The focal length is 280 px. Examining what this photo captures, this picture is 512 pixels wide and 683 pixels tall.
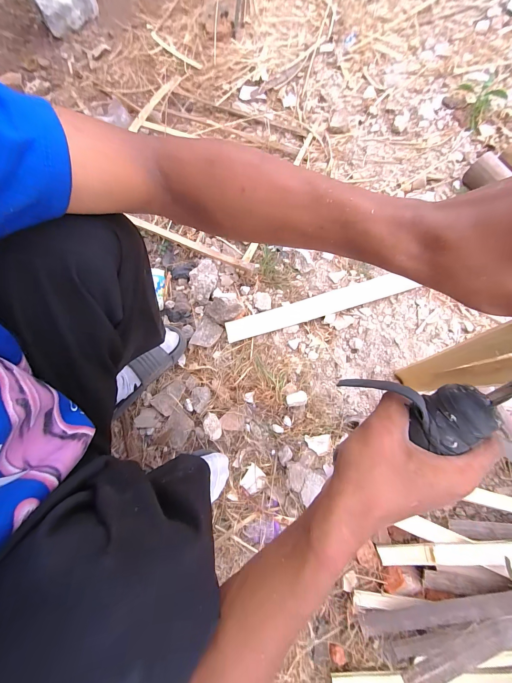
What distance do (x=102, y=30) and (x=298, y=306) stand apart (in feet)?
4.508

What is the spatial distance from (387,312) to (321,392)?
0.790ft

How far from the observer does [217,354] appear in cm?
61.6

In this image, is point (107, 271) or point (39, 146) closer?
point (39, 146)

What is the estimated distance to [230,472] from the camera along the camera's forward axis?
55.8 cm

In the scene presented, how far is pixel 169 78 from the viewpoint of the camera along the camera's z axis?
0.912 metres

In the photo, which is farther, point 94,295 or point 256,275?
point 256,275

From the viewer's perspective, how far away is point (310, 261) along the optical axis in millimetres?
641

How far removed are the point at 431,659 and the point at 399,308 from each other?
1.929ft

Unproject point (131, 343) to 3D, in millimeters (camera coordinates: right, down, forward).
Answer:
(-204, 4, 456)

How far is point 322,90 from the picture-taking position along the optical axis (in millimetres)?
862

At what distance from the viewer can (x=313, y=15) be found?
96.5cm

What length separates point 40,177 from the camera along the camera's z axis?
0.579ft

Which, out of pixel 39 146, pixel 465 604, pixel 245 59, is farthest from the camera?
pixel 245 59

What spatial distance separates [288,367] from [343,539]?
0.420 meters

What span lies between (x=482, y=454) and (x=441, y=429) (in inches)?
1.32

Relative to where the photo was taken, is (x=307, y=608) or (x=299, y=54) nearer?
(x=307, y=608)

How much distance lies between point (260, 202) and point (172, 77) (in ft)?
3.522

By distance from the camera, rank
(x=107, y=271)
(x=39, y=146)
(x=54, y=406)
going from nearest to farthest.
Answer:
1. (x=39, y=146)
2. (x=107, y=271)
3. (x=54, y=406)

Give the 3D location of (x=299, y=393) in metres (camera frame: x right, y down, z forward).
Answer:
(0.087, 0.105, 0.558)

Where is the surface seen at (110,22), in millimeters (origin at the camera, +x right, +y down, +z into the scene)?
(-550, -1210, 1052)

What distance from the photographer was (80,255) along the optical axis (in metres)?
0.219

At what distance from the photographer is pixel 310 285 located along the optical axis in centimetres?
65.3
